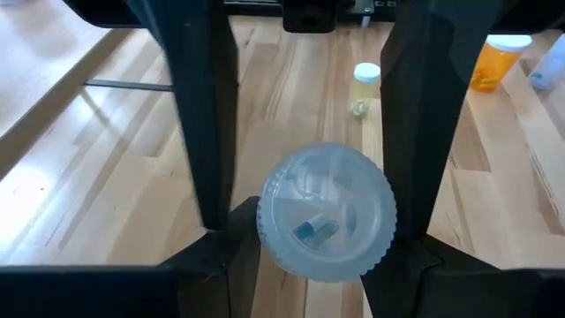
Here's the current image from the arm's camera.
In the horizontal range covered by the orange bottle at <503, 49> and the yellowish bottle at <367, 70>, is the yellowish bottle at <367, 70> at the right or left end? left
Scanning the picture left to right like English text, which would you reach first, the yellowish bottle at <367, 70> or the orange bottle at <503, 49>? the yellowish bottle
